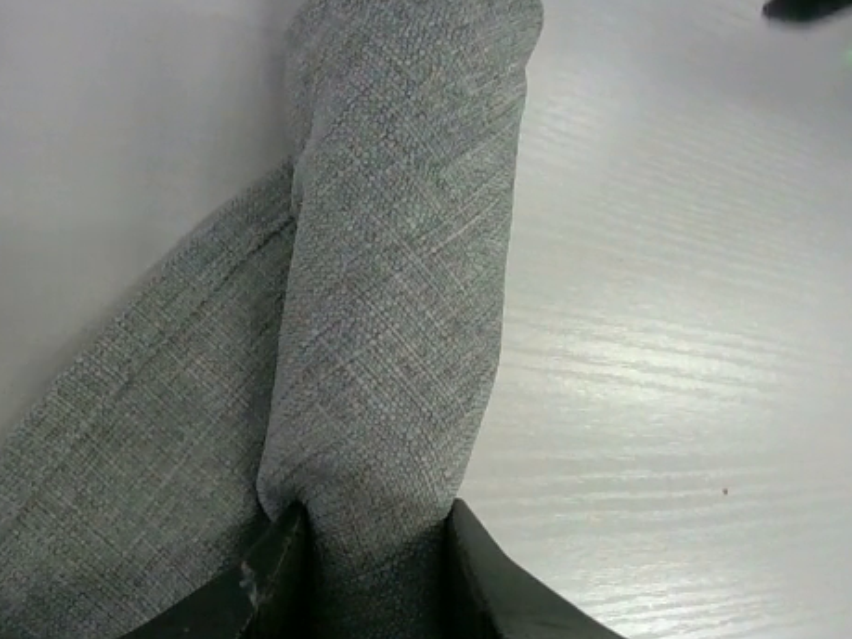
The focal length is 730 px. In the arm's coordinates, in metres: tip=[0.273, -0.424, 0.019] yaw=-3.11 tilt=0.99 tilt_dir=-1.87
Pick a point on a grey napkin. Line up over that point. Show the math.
Grey napkin: pixel (305, 353)
Spot straight below the gripper: (371, 517)
Gap right in the picture ≈ -0.019 m
Gap up in the picture ≈ 0.032 m
Picture right, in the arm's axes = (cos(yaw), sin(yaw)) = (cos(-3.11), sin(-3.11)) = (-1.000, -0.032)
Picture up, in the arm's axes = (-sin(yaw), cos(yaw)) = (0.032, -1.000)
Move = gap right · picture right + gap up · picture up = -0.019 · (-1.000, -0.032) + 0.032 · (0.032, -1.000) = (0.020, -0.031) m
Goal = tip + move = (0.273, -0.424) + (0.020, -0.031) = (0.293, -0.455) m
Distance to move = √(0.020² + (-0.031)²) = 0.037 m
Lined up to begin with (within 0.02 m)? 0.037 ≥ 0.02, so no
